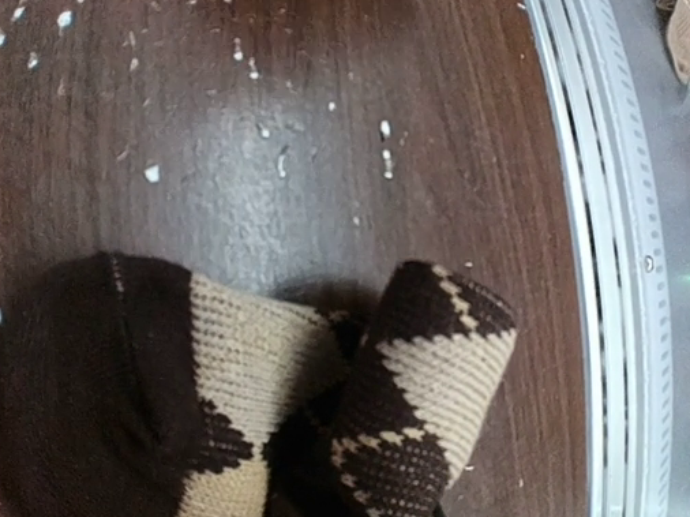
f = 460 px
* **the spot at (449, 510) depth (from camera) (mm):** 124
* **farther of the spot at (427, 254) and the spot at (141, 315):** spot at (427, 254)
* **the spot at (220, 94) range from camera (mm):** 97
